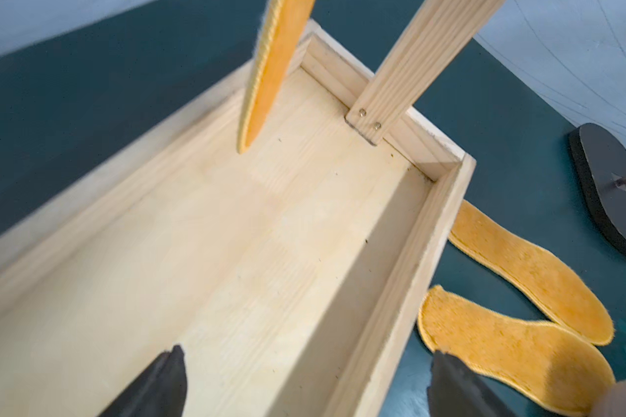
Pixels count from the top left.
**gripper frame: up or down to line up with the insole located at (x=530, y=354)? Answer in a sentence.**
In gripper coordinates, pointing straight at the insole located at (x=530, y=354) requires the gripper to move down.

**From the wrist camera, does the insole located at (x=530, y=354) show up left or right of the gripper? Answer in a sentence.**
From the hand's current position, the insole located at (x=530, y=354) is to the right.

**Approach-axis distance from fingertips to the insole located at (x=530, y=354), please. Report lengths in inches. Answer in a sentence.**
Ignoring sideways offset, the insole located at (x=530, y=354) is ahead of the fingertips along the approach axis by 6.2 in.

